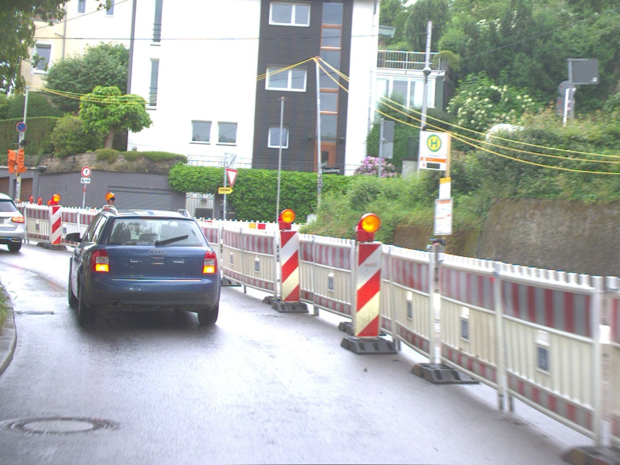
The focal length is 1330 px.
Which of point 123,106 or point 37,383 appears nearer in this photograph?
point 37,383

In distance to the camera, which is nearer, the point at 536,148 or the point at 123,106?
the point at 536,148

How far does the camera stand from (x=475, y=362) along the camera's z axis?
1095 centimetres

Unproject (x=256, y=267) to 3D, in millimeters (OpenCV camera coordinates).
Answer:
(-906, 591, 22408)

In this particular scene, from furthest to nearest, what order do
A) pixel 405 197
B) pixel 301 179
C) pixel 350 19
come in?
pixel 350 19
pixel 301 179
pixel 405 197

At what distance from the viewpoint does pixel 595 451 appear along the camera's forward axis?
767cm

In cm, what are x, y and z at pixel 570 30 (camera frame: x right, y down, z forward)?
(1137, -874, 5765)

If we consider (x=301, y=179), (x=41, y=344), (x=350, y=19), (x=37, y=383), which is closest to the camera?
(x=37, y=383)

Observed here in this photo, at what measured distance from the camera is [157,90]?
56685 millimetres

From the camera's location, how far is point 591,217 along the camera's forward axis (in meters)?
27.8

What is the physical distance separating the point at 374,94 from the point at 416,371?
147 feet

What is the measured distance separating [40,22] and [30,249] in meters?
16.1

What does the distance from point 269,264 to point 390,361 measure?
8306 millimetres

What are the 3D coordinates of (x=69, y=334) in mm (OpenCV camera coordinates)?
(-2668, 1134, 14812)

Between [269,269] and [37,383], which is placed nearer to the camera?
[37,383]

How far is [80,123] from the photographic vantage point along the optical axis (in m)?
56.1

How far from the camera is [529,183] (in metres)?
30.6

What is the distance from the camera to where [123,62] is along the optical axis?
2701 inches

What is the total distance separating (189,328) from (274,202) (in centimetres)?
3747

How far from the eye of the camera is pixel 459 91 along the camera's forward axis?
61657mm

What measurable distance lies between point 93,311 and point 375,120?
136ft

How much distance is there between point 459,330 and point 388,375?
0.86 metres

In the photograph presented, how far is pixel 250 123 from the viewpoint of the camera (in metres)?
56.6
